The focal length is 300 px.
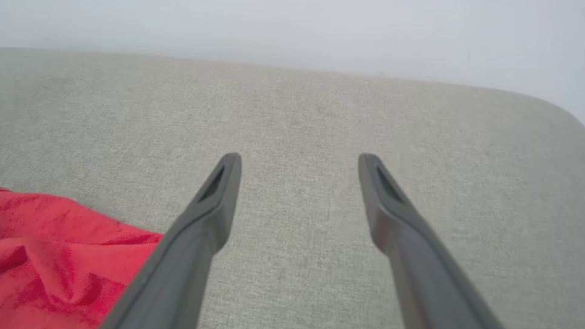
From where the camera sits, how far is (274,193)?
0.27m

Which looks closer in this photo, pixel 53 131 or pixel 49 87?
pixel 53 131

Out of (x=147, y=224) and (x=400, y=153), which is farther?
(x=400, y=153)

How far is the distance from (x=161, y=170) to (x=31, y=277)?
123 mm

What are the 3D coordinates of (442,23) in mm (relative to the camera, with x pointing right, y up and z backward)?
(254, 238, -482)

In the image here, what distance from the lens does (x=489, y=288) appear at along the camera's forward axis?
22.2cm

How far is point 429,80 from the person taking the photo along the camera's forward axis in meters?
0.56

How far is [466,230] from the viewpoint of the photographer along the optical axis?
0.822ft

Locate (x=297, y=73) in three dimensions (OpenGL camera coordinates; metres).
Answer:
(0.007, 0.133, -0.426)

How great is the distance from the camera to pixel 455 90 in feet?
1.29

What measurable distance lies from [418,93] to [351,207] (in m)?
0.21

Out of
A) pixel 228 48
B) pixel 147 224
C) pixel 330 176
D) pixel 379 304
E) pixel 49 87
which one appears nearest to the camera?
pixel 379 304

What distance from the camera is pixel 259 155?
0.30 meters

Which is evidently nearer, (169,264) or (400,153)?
(169,264)

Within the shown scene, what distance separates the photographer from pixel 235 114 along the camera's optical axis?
1.134ft

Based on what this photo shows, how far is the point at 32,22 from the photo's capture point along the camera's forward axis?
2.103 ft

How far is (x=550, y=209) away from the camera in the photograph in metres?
0.27

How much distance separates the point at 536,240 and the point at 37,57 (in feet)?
2.33

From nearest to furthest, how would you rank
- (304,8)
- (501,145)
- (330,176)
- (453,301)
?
1. (453,301)
2. (330,176)
3. (501,145)
4. (304,8)

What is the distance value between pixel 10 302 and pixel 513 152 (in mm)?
451

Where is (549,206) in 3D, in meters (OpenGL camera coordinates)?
(0.239, -0.039, -0.271)

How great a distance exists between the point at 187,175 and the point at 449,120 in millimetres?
297

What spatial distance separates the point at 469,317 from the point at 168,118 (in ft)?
1.13
